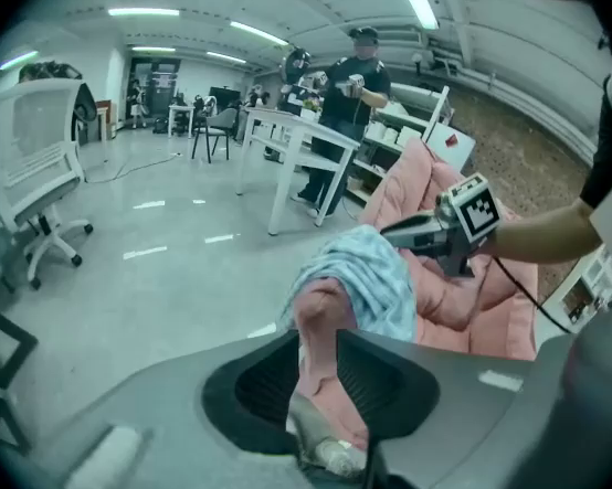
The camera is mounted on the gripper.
Looking at the surface at [411, 124] and the surface at [222, 327], what sits nearer the lens is the surface at [222, 327].
Relative to the camera, the surface at [377, 220] sits at a depth of 35.1 centimetres.
From the lens, the surface at [423, 206] is about 50.7 centimetres away.
Between the surface at [327, 218] and the surface at [194, 120], the greater distance from the camera belongs to the surface at [194, 120].
